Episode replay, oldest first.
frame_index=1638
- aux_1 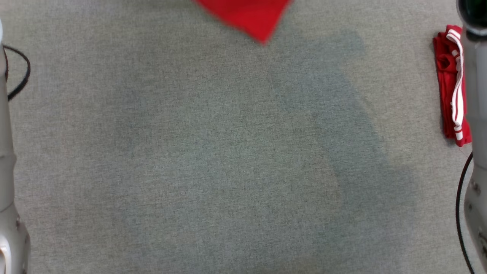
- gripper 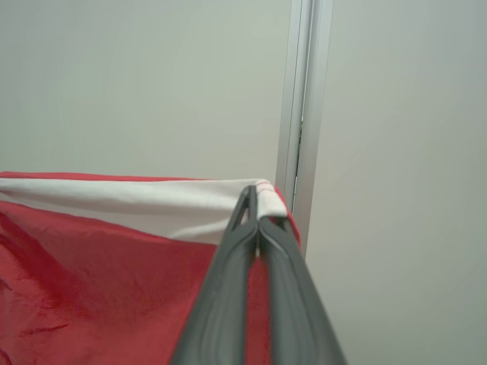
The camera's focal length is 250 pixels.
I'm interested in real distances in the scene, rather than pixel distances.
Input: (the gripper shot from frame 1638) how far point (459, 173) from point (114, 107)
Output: around 26.9 inches
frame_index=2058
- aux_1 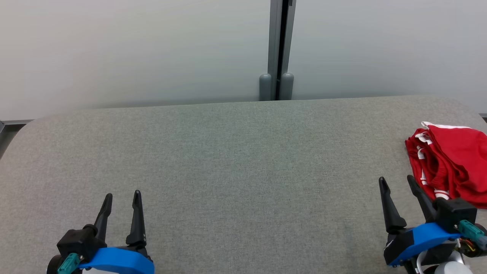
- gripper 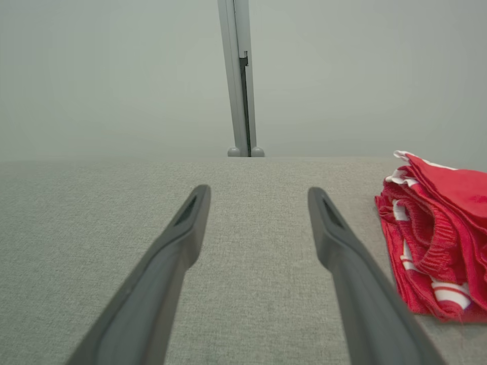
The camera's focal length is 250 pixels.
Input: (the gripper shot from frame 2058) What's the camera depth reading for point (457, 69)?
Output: around 20.5 inches
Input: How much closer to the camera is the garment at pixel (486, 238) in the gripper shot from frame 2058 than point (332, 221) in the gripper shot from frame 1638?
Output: 10.1 inches
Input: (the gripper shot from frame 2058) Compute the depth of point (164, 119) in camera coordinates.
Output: around 28.7 inches
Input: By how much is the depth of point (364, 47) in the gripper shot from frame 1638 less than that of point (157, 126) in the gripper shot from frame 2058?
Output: 14.1 inches
